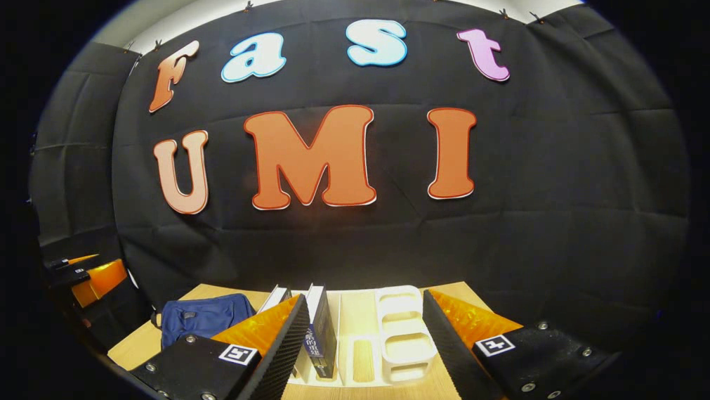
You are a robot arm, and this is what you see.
Prompt: Can you tell me which is farther away, point (524, 144) or point (251, 349)? Tell me briefly.
Response: Point (524, 144), I'd say.

Prompt: what is distance of point (284, 44) to the camera
Tell me briefly.
Response: It's about 52.8 cm away.

Prompt: camera distance: point (192, 136) less than point (224, 342)? Yes or no?
Response: No

Prompt: Depth of point (546, 229) from the viewer? Tell me briefly.
Response: Approximately 73.8 cm.

Prompt: What distance is point (360, 43) from the camera at? Tell me briefly.
Response: Close to 56.4 cm.

Prompt: How distant is point (546, 229) from point (360, 43)? Tell me briefly.
Response: I get 112.8 cm.

